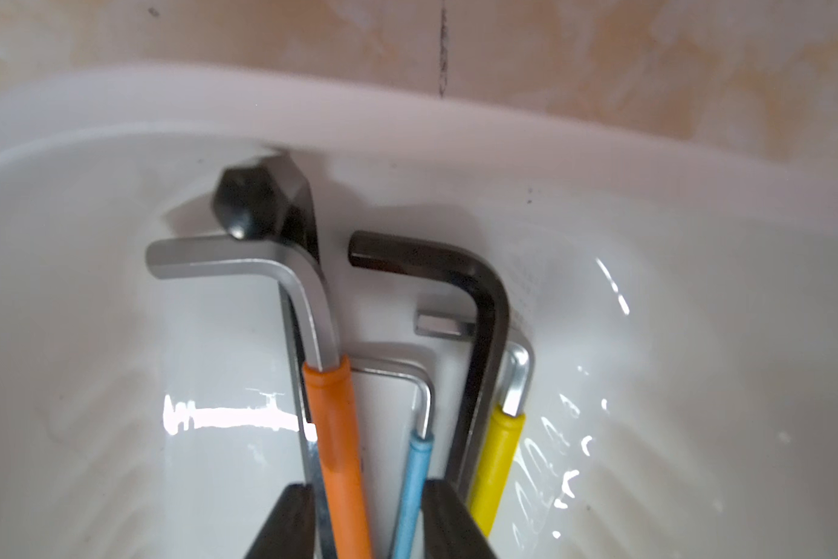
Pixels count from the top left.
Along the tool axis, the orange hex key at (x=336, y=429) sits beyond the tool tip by 0.014 m.
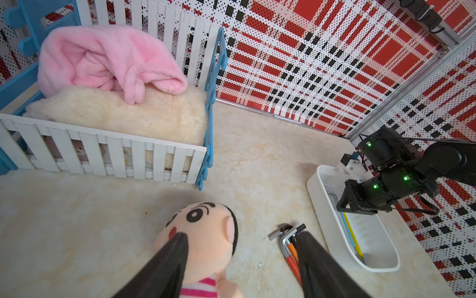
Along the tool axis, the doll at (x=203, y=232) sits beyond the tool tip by 0.077 m.
